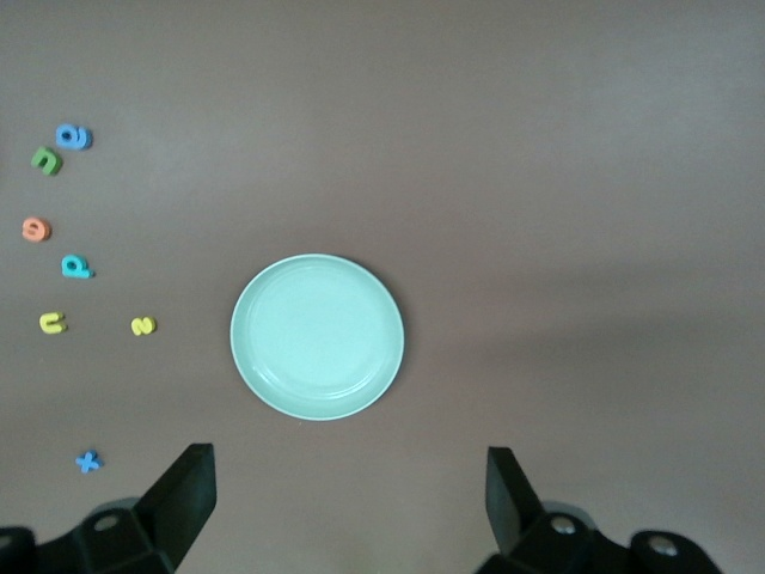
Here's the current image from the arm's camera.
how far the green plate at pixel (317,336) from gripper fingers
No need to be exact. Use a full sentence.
The distance from the fingertips to the green plate is 39 cm.

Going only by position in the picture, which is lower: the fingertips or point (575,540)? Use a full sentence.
In the picture, point (575,540) appears lower than the fingertips.

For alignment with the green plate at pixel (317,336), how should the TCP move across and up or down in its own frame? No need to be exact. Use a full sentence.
The alignment correction needed for the green plate at pixel (317,336) in the gripper's frame is 7 cm to the left and 4 cm down.

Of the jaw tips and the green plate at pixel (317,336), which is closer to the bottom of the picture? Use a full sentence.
The jaw tips are nearer the bottom of the picture than the green plate at pixel (317,336).

